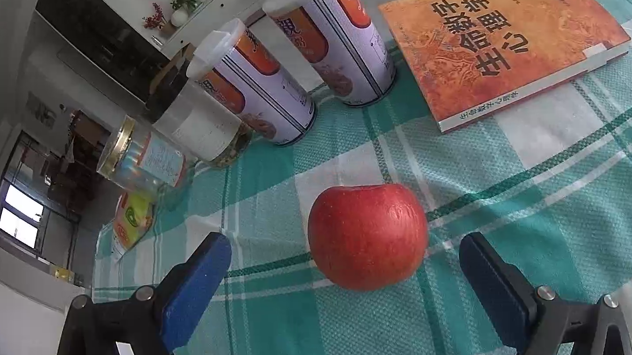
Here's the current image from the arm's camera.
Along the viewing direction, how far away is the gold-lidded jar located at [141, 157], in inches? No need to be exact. About 11 in.
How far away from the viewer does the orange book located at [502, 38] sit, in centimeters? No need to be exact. About 17 cm.
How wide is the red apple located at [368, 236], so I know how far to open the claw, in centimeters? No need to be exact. About 6 cm.
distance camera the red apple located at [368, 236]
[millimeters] About 119 mm.
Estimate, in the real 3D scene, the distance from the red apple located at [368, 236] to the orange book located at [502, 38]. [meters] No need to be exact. About 0.18 m.
